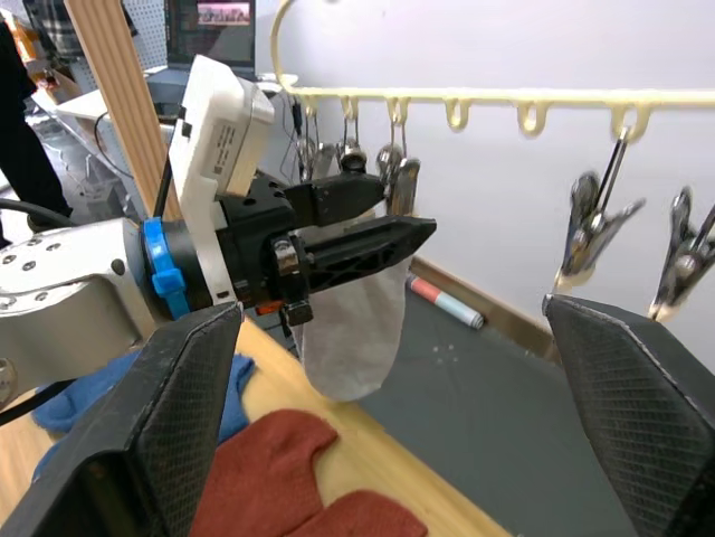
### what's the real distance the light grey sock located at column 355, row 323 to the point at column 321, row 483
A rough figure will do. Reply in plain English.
The estimated distance from the point at column 321, row 483 to the light grey sock located at column 355, row 323 is 113 mm.

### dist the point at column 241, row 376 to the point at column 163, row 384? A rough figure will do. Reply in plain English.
The point at column 241, row 376 and the point at column 163, row 384 sit about 321 mm from each other.

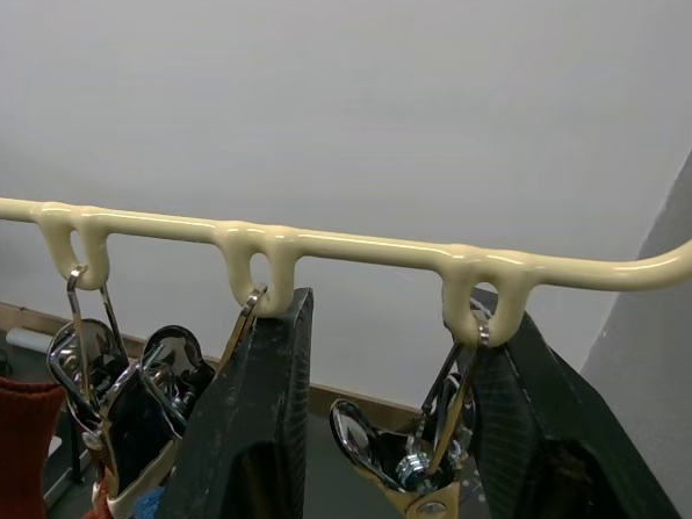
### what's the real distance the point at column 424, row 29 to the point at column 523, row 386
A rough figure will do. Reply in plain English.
The estimated distance from the point at column 523, row 386 to the point at column 424, row 29 is 732 mm.

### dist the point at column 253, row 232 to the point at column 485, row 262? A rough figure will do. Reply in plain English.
The point at column 253, row 232 and the point at column 485, row 262 sit about 39 mm from each other.

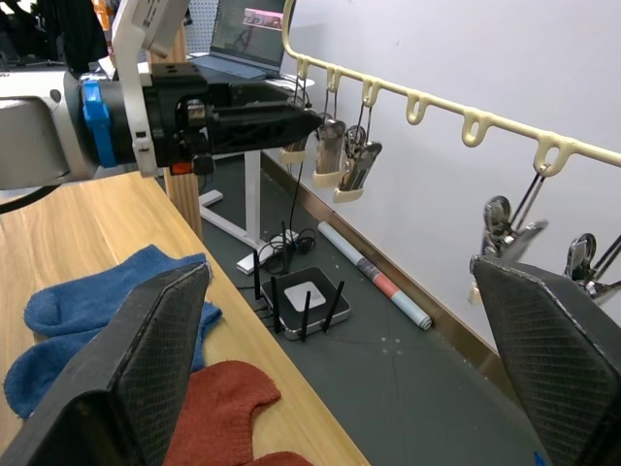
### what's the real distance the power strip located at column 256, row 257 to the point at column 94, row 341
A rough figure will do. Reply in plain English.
The estimated distance from the point at column 94, row 341 to the power strip located at column 256, row 257 is 1169 mm.

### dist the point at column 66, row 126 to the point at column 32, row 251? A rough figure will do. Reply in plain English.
The point at column 66, row 126 and the point at column 32, row 251 sit about 332 mm from each other.

